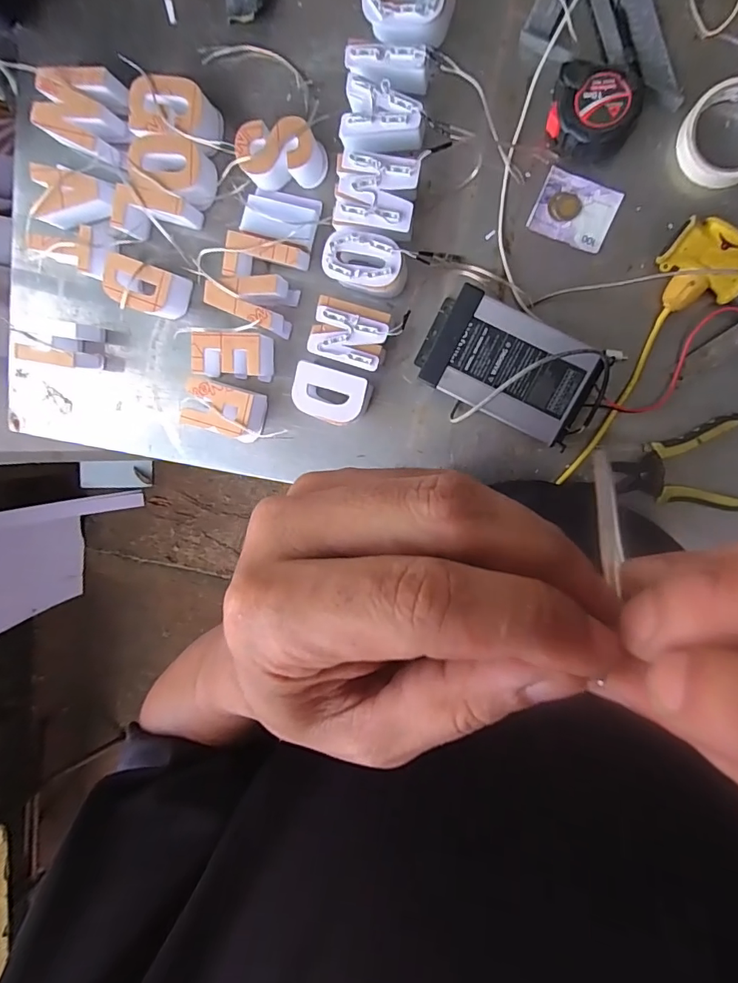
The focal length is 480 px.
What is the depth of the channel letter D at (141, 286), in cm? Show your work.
Edge pixels: (102, 274), (189, 305)
Actual size ≈ 11.0 cm
Size in pixels = √((189 - 102)² + (305 - 274)²) = 92 px
Distance = focal length · actual size / size in pixels = 480 · 11.0 / 92 = 57.4 cm
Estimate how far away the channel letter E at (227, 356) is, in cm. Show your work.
Edge pixels: (190, 355), (274, 357)
Actual size ≈ 9.9 cm
Size in pixels = √((274 - 190)² + (357 - 355)²) = 84 px
Distance = focal length · actual size / size in pixels = 480 · 9.9 / 84 = 56.6 cm
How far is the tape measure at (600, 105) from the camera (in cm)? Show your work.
Edge pixels: (589, 61), (589, 164)
Actual size ≈ 10.4 cm
Size in pixels = 164 - 61 = 103 px
Distance = focal length · actual size / size in pixels = 480 · 10.4 / 103 = 48.5 cm
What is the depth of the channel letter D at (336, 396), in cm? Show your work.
Edge pixels: (292, 384), (367, 406)
Actual size ≈ 9.1 cm
Size in pixels = √((367 - 292)² + (406 - 384)²) = 78 px
Distance = focal length · actual size / size in pixels = 480 · 9.1 / 78 = 56.0 cm
